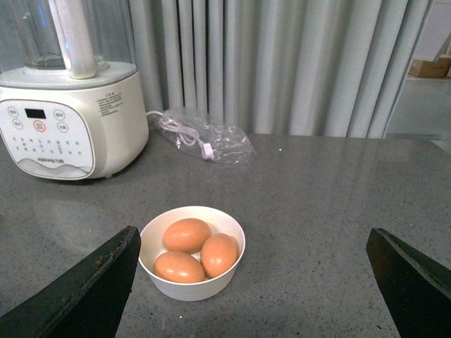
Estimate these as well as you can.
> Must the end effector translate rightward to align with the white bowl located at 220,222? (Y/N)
N
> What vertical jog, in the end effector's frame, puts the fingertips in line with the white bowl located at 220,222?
down: 0.163 m
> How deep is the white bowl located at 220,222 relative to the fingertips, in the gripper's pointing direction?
0.201 m
